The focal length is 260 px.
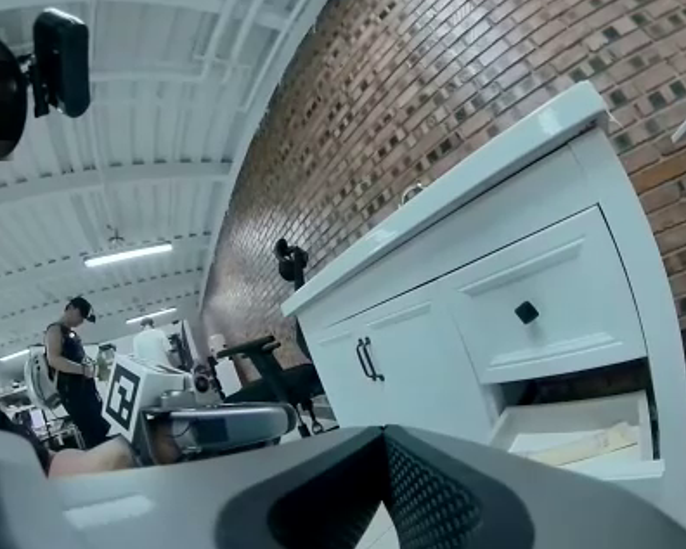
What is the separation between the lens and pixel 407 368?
0.56 m

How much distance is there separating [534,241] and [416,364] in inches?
14.02

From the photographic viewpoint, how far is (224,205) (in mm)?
3186

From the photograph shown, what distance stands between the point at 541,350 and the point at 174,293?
4.99 metres

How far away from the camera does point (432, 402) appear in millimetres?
520

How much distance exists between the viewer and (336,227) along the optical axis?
4.818 ft

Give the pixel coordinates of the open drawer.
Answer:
[615, 466]

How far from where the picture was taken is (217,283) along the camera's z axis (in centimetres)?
447.5

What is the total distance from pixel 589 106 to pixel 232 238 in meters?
3.39

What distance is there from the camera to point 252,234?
8.370ft

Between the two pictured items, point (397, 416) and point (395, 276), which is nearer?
point (395, 276)

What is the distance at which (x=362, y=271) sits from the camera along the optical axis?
0.63 meters

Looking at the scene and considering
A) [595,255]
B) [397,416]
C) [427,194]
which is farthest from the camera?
[397,416]

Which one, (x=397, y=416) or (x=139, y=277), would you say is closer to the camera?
(x=397, y=416)

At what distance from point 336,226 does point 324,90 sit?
0.79 metres

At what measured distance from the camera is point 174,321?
13.461ft

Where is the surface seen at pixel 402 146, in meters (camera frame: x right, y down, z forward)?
(0.234, -0.536, 1.019)

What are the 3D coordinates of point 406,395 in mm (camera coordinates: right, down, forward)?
(149, 296, 582)
